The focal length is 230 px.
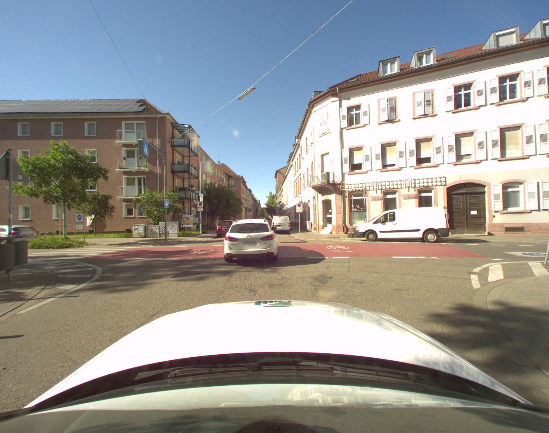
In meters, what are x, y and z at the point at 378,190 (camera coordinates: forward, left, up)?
(18.10, -8.19, 2.02)

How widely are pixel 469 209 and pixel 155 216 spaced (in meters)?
24.6

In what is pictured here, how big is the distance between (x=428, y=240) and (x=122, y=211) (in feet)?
84.9

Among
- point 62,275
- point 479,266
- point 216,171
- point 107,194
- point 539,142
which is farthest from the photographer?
point 216,171

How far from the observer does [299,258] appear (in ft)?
26.5

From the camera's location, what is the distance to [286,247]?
10895 millimetres

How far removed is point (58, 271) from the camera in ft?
21.5

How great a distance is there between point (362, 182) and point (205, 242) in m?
13.1

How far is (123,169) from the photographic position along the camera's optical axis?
22.2 meters

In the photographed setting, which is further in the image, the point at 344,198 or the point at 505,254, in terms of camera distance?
the point at 344,198

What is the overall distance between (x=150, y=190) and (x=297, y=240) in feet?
45.1

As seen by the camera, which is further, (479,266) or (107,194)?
(107,194)

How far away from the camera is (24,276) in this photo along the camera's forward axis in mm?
5817

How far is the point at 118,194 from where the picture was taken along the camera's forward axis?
2247 centimetres

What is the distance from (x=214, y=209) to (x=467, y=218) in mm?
28509

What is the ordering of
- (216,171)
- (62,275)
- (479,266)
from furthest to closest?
(216,171), (479,266), (62,275)

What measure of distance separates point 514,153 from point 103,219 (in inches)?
1256

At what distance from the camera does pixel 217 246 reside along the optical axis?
12.1 meters

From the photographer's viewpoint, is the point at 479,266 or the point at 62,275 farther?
the point at 479,266

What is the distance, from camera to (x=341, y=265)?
6.97 metres

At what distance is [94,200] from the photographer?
20049 mm

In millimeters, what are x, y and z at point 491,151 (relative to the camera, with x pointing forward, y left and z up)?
(15543, -14654, 4372)

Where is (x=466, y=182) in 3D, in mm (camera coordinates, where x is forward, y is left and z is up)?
(16097, -13429, 2386)
